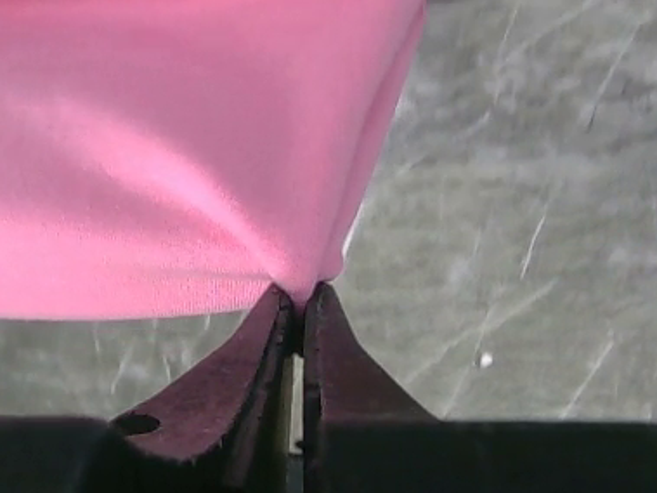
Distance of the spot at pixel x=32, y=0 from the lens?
27.1 centimeters

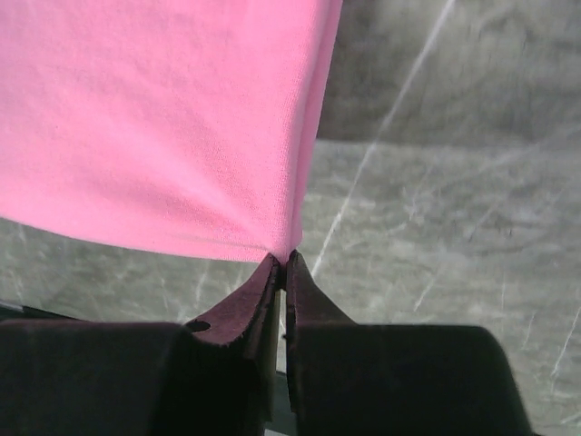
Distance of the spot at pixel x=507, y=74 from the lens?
16.1 centimeters

